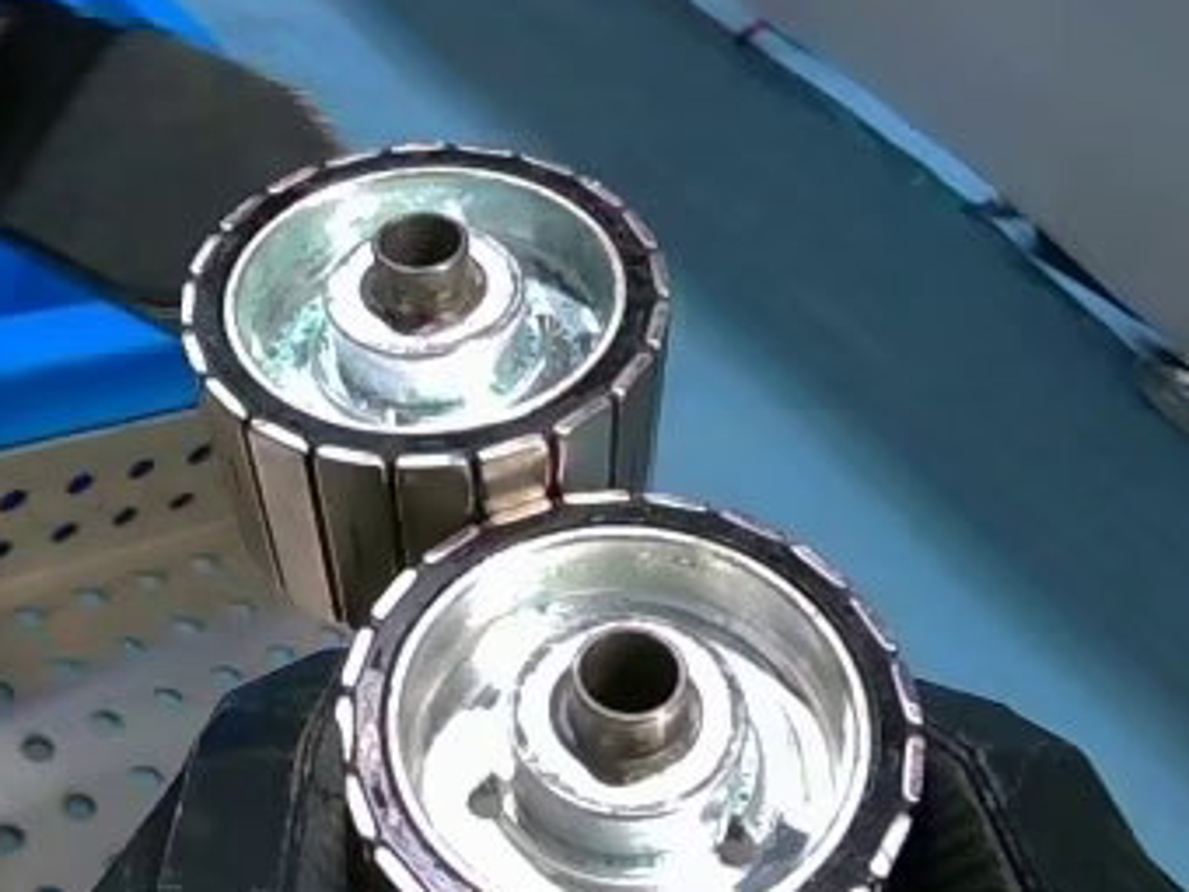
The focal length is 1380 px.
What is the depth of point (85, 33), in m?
0.143
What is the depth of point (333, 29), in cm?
53.1
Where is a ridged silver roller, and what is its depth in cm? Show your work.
Position in the image: (627, 725)
Edge pixels: (360, 856), (920, 731)
Apparent size = √((920 - 360)² + (856 - 731)²) = 574 px
Actual size ≈ 3.3 cm
Distance from the camera = focal length × actual size / apparent size = 1380 × 3.3 / 574 = 7.9 cm
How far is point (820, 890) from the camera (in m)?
0.075
